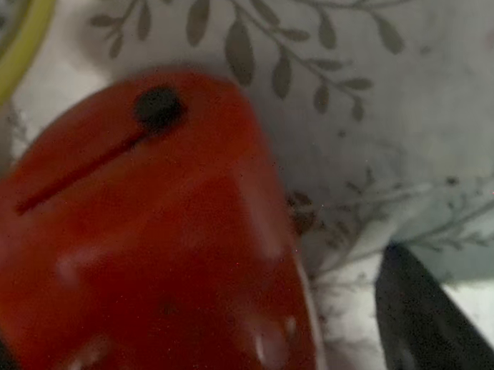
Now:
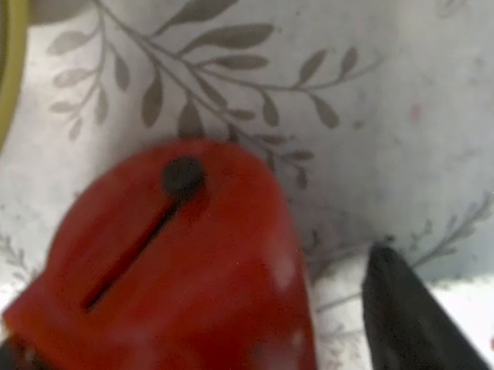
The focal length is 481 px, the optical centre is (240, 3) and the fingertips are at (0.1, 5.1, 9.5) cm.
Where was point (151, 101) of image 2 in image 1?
[197, 16]
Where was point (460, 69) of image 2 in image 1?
out of view
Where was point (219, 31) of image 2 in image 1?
out of view
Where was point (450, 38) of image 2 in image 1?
out of view
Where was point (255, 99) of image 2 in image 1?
[311, 18]
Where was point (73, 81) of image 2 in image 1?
out of view
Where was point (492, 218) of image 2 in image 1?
out of view
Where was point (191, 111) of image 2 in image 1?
[240, 29]
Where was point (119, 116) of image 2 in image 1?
[162, 32]
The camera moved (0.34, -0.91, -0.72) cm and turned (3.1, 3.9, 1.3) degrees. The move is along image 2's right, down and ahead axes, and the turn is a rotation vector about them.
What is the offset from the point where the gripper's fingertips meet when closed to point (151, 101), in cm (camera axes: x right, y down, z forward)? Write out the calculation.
Match in image 1: (197, 16)
Lens distortion: small, but non-square pixels can throw off triangulation
Depth ≈ 8.0 cm
Right of the camera = (x - centre x) * depth / focal length = (151 - 240) * 8.0 / 481 = -1.5 cm
Down from the camera = (y - centre y) * depth / focal length = (101 - 3) * 8.0 / 481 = 1.6 cm
From the fingertips = (right, down, depth) - fingertips = (-1.5, 1.6, 8.0) - (0.1, 5.1, 9.5) = (-1.6, -3.5, -1.5) cm
Between the fingers? no
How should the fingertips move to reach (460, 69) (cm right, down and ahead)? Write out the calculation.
Match in image 1: out of view, so can't triangulate
Depth ≈ 7.8 cm
Right of the camera = (x - centre x) * depth / focal length = (460 - 240) * 7.8 / 481 = 3.6 cm
Down from the camera = (y - centre y) * depth / focal length = (69 - 3) * 7.8 / 481 = 1.1 cm
From the fingertips = (right, down, depth) - fingertips = (3.6, 1.1, 7.8) - (0.1, 5.1, 9.5) = (3.5, -4.0, -1.7) cm
Between the fingers? no
